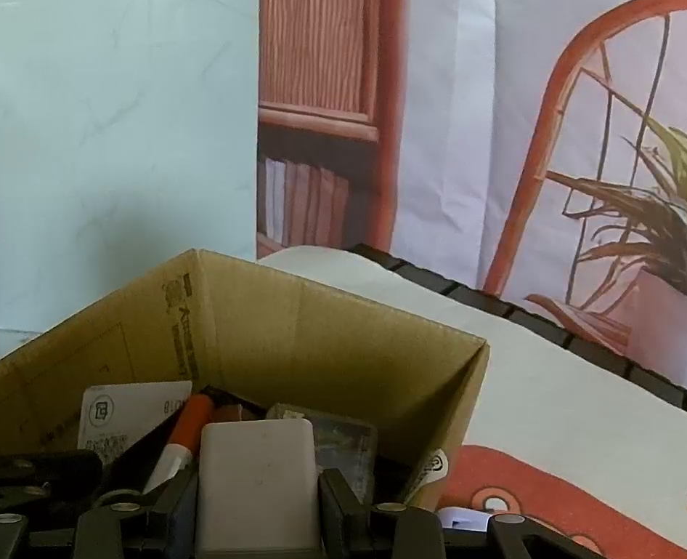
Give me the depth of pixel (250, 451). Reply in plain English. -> That's 12.5 centimetres.
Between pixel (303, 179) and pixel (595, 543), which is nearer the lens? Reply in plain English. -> Pixel (595, 543) is in front.
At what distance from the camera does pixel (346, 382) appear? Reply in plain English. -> The depth is 25.5 centimetres.
